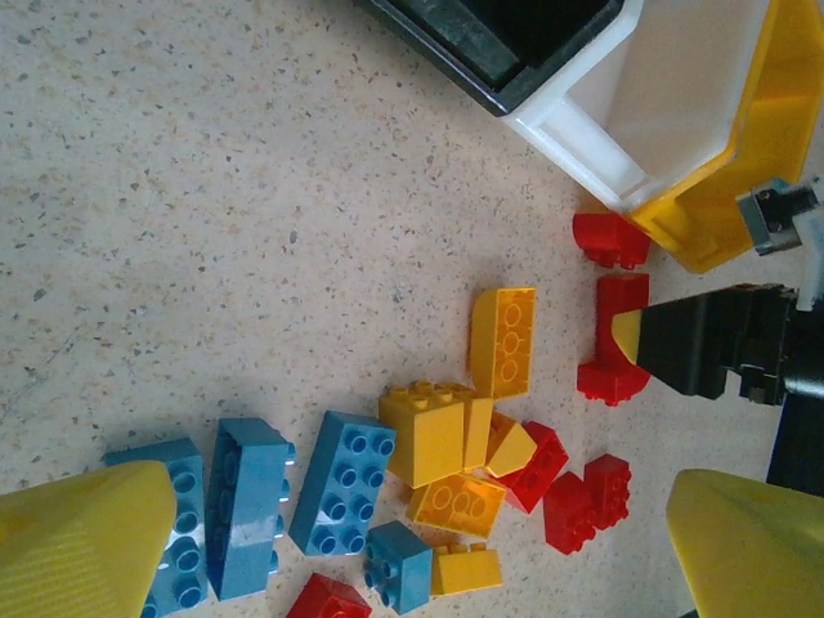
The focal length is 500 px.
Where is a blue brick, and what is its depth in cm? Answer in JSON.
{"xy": [355, 444], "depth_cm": 23.4}
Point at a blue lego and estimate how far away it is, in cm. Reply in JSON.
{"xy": [399, 559], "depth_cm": 24.9}
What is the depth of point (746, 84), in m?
0.285
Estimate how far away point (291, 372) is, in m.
0.231
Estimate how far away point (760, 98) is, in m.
0.388
